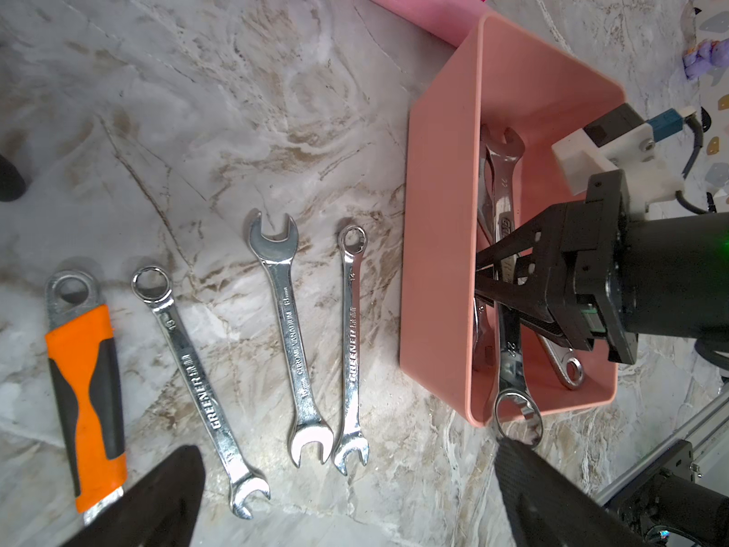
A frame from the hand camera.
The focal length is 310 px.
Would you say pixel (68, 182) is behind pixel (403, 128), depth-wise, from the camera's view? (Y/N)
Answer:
N
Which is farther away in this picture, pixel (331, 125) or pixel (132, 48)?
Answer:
pixel (331, 125)
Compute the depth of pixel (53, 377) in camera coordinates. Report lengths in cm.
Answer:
15.0
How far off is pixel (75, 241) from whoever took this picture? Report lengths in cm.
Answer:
16.2
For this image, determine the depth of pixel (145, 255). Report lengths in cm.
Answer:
17.7
